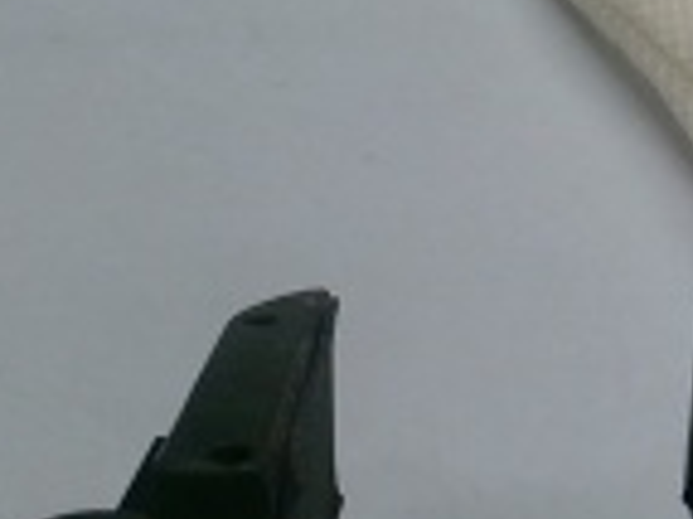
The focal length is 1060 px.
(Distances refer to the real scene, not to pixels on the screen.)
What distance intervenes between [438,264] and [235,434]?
0.15 meters

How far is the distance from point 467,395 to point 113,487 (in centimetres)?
6.7

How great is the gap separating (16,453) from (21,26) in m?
0.12

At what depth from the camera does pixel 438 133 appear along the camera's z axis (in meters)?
0.25

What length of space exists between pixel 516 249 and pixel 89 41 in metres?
0.12

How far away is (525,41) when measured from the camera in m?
0.28

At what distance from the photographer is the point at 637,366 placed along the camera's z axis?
0.683 feet

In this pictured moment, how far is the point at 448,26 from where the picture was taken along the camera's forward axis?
282mm

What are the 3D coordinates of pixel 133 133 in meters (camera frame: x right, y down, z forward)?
(-0.047, -0.028, 0.240)

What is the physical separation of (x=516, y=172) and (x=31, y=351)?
11.5 centimetres

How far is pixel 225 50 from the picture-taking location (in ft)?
0.87

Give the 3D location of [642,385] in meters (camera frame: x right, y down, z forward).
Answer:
(0.059, 0.025, 0.205)

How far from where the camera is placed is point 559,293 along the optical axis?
0.722ft

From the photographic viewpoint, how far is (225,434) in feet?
0.26

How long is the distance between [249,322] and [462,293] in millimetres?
120

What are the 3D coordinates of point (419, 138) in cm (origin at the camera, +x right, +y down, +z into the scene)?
(1.8, -2.8, 25.0)

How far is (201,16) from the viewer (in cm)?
27.3

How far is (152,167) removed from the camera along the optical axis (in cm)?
23.3
